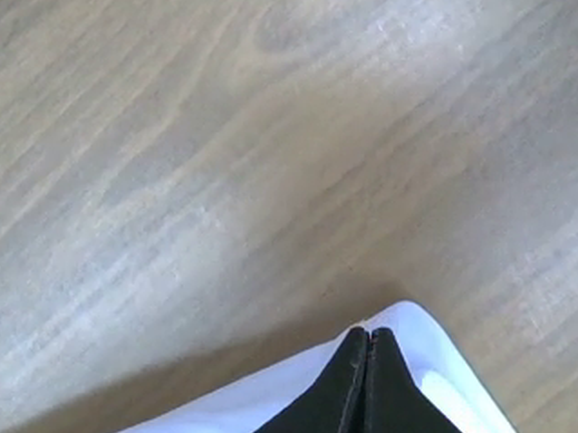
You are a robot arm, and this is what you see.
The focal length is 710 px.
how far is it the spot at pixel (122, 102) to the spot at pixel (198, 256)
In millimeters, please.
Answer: ~44 mm
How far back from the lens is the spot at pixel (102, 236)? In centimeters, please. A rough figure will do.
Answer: ~20 cm
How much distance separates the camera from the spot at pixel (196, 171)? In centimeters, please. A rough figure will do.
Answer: ~19 cm
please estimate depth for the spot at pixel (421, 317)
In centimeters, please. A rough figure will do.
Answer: ~19 cm
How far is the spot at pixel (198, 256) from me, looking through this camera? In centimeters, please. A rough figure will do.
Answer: ~20 cm
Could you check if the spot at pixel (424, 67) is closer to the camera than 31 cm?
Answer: yes
